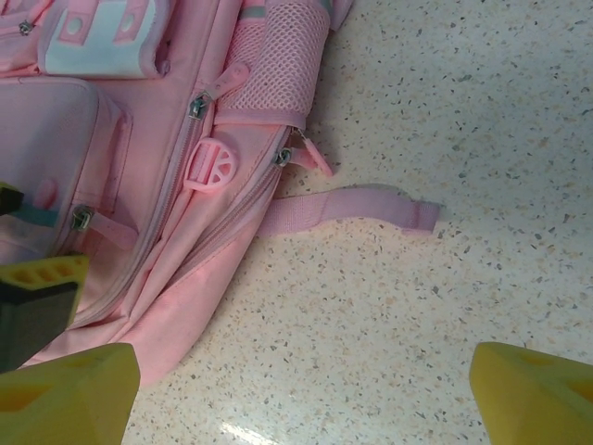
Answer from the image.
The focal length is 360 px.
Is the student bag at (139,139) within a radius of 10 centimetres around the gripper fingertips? no
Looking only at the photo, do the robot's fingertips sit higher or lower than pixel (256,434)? higher
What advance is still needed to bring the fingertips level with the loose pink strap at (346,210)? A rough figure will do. 6 inches
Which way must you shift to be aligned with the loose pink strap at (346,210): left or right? right
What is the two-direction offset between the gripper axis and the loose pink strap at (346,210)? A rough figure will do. 1 inch right and 1 inch down
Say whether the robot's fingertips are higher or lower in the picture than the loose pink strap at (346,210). lower
